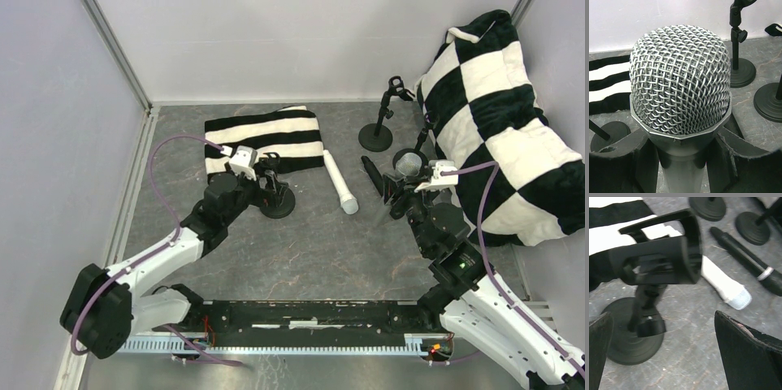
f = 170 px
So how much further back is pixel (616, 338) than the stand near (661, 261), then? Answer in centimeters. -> 17.6cm farther.
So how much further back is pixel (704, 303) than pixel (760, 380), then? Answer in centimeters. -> 28.0cm farther.
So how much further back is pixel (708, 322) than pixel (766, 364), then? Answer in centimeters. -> 27.1cm farther.
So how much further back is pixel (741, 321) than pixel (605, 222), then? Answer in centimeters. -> 7.1cm farther.
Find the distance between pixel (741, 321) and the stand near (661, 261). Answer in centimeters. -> Somewhere around 32.6cm.
